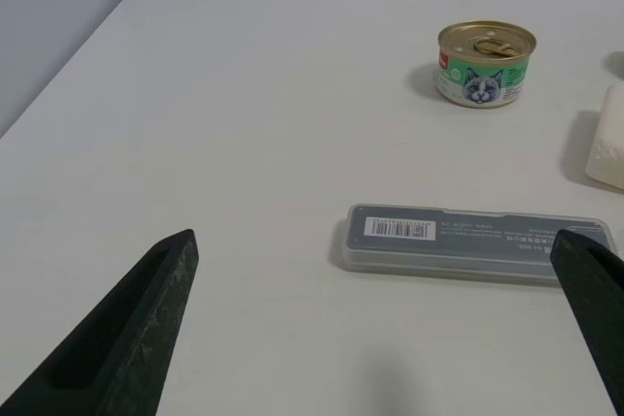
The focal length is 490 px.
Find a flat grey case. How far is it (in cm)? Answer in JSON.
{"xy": [477, 241], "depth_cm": 22.4}
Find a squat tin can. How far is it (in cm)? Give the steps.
Position in the image: (485, 64)
Edges: (438, 60), (526, 68)
Size in the image = sqrt((526 - 438)**2 + (68 - 60)**2) = 88 px
Physical size ~ 5.8 cm
Depth = focal length * physical size / size in the image = 490 * 5.8 / 88 = 32.3 cm
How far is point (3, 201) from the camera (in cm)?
29.1
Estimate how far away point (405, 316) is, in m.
0.21
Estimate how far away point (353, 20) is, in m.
0.47
